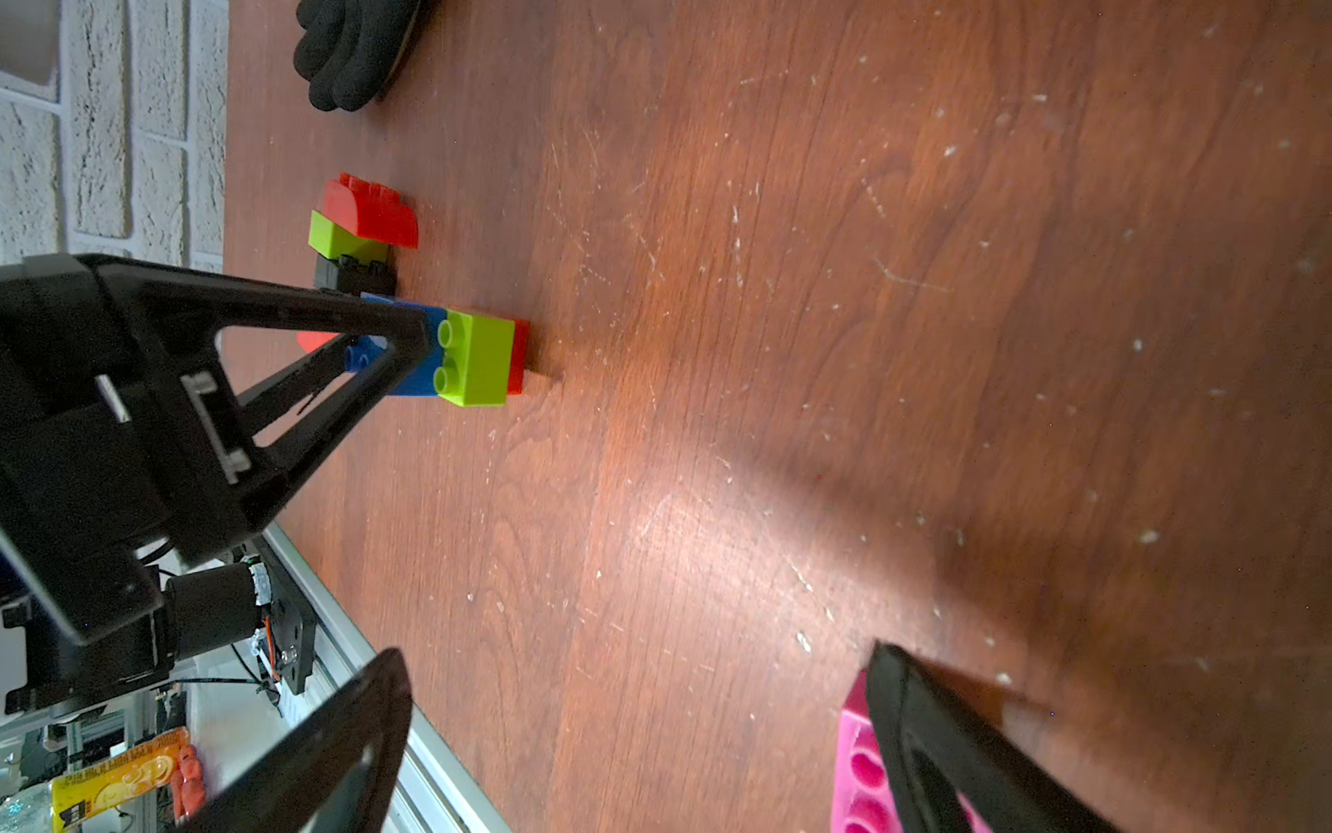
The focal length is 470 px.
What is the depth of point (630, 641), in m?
0.175
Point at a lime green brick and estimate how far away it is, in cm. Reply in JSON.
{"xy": [335, 241], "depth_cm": 25.8}
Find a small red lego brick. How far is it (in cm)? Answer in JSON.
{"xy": [363, 206], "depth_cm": 23.9}
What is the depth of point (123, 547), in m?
0.118
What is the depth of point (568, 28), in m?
0.181
